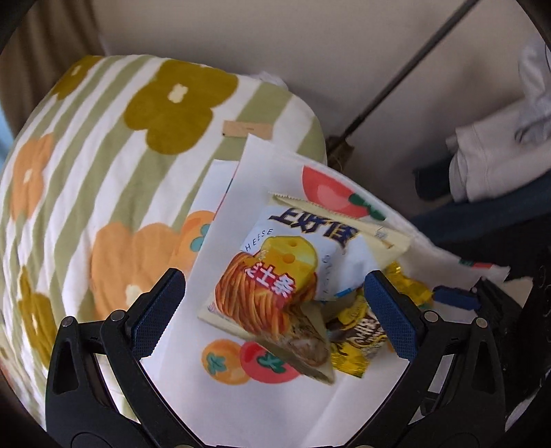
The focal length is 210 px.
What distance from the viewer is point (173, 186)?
382 millimetres

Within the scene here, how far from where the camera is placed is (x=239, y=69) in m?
0.567

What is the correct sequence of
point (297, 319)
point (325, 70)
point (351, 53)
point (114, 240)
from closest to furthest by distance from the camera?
point (297, 319), point (114, 240), point (351, 53), point (325, 70)

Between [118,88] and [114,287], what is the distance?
549 mm

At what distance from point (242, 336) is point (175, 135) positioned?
0.411 m

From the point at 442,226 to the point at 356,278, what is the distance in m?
0.494

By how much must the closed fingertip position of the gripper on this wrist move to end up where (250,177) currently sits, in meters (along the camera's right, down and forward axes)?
(-0.022, -0.067, 0.062)

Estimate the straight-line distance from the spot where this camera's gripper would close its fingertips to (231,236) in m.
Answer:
0.065

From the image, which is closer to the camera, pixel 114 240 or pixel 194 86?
pixel 114 240

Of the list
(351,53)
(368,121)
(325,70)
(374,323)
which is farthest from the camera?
(368,121)

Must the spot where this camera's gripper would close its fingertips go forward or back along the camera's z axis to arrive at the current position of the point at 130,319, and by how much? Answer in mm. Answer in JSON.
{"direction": "back", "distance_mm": 72}

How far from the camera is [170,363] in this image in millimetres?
151

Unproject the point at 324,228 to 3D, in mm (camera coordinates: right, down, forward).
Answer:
(32, 10, 132)

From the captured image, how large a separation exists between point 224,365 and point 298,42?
2.160 feet

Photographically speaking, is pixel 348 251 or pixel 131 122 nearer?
pixel 348 251

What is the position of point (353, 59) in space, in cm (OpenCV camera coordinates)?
(20.5, -39.8, 41.6)

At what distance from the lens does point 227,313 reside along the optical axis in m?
0.135

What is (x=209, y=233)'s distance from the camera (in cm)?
18.6

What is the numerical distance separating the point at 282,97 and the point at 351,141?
369mm

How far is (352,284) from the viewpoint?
134mm

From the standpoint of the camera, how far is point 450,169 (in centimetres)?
41.5

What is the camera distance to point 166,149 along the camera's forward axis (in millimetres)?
394

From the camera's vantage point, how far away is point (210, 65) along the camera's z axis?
1.874 ft

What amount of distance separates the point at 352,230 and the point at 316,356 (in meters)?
0.083

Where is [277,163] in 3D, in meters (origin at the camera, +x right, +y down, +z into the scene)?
(0.003, -0.045, 0.188)

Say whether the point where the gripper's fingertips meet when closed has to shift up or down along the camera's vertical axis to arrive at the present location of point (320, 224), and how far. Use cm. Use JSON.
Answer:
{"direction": "up", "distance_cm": 2.7}

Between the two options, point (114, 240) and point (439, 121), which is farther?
point (439, 121)
